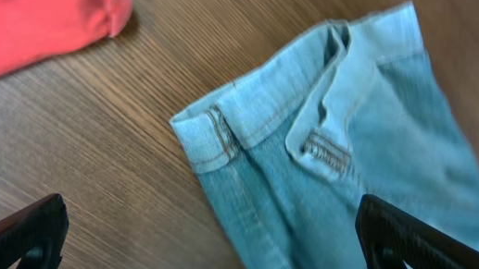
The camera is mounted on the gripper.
1. How far does the denim at [328, 129] sit from the gripper fingertips?
A: 35 mm
B: 194 mm
C: 62 mm
D: 110 mm
D
